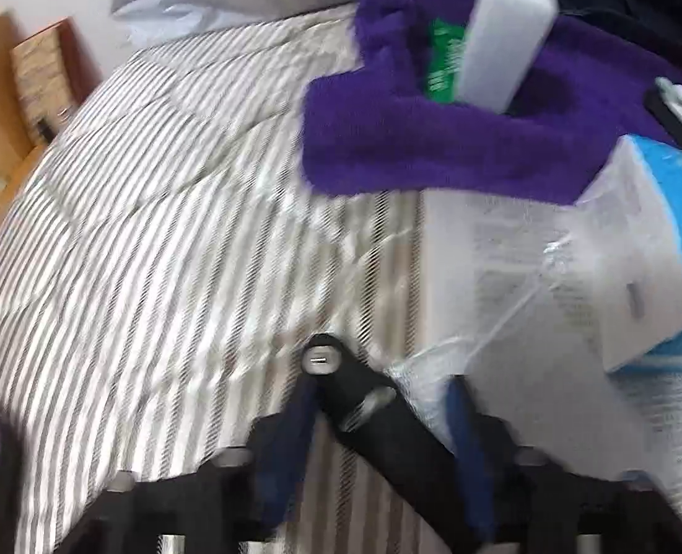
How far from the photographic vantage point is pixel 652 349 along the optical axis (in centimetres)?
9.4

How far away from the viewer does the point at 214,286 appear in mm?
151

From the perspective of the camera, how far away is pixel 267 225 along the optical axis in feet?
0.542

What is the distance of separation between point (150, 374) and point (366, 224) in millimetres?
108

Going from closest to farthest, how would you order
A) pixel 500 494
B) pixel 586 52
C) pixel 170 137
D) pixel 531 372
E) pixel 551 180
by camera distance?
pixel 500 494 < pixel 531 372 < pixel 551 180 < pixel 170 137 < pixel 586 52

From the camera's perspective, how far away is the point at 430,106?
14.2cm

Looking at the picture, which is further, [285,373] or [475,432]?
[285,373]

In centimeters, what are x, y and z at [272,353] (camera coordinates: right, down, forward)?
(-2.5, 2.7, 13.5)

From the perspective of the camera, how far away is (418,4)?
24.3 centimetres

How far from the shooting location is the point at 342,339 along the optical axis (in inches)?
5.34

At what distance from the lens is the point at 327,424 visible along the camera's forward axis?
0.118 meters

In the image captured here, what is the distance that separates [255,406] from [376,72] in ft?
0.464

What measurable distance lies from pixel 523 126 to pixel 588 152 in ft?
0.110

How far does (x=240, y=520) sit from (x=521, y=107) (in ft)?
0.796

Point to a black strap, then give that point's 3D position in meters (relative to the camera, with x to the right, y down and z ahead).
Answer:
(385, 416), at (0.013, 0.043, 0.113)

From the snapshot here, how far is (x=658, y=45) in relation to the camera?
0.208 meters

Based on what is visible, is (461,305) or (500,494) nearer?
(500,494)

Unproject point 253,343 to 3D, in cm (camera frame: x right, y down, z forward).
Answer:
(-3.3, 2.4, 13.7)
